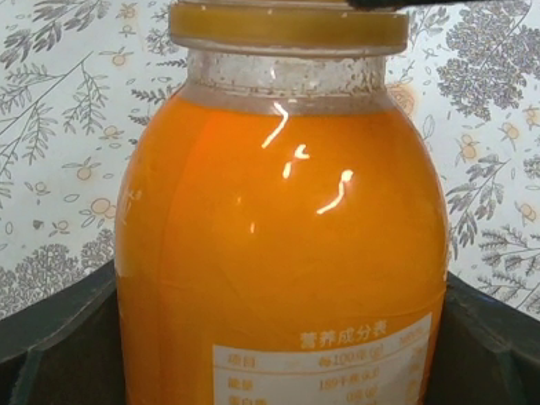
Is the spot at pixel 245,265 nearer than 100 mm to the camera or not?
yes

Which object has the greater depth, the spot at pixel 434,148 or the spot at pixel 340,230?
the spot at pixel 434,148

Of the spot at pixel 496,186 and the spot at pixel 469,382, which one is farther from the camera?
the spot at pixel 496,186

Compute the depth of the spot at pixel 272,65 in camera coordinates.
80 mm

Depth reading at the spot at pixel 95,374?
92 mm

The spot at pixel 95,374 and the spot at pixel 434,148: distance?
352 mm

